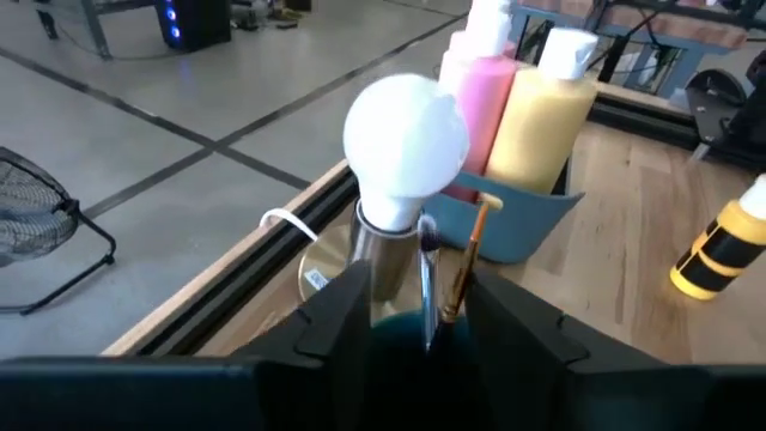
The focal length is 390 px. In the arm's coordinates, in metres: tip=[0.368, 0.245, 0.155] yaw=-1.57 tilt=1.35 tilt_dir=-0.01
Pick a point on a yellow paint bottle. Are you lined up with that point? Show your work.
Yellow paint bottle: pixel (730, 244)
Going straight down, the gripper lands at: (405, 388)
Offset right in the image ≈ 0.235 m
Offset up in the image ≈ 0.136 m
Image right, in the arm's axes = (cos(yaw), sin(yaw)) = (cos(-1.57), sin(-1.57)) = (0.001, -1.000)
Image up, in the arm's axes = (-sin(yaw), cos(yaw)) = (1.000, 0.001)
Move = offset right × image right + offset up × image up = 0.235 × (0.001, -1.000) + 0.136 × (1.000, 0.001) = (0.136, -0.235) m
New position = tip + move = (0.368, 0.245) + (0.136, -0.235) = (0.504, 0.010) m
Length of the move = √(0.136² + (-0.235)²) = 0.272 m
Lined up (within 0.02 m)? 0.272 ≥ 0.02, so no
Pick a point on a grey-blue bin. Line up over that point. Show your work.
Grey-blue bin: pixel (520, 225)
Going straight down, the gripper lands at: (405, 388)
Offset right in the image ≈ 0.087 m
Offset up in the image ≈ 0.144 m
Image right, in the arm's axes = (cos(yaw), sin(yaw)) = (cos(-1.57), sin(-1.57)) = (0.001, -1.000)
Image up, in the arm's axes = (-sin(yaw), cos(yaw)) = (1.000, 0.001)
Move = offset right × image right + offset up × image up = 0.087 × (0.001, -1.000) + 0.144 × (1.000, 0.001) = (0.144, -0.087) m
New position = tip + move = (0.368, 0.245) + (0.144, -0.087) = (0.512, 0.158) m
Length of the move = √(0.144² + (-0.087)²) = 0.168 m
Lined up to begin with (within 0.02 m)? 0.168 ≥ 0.02, so no
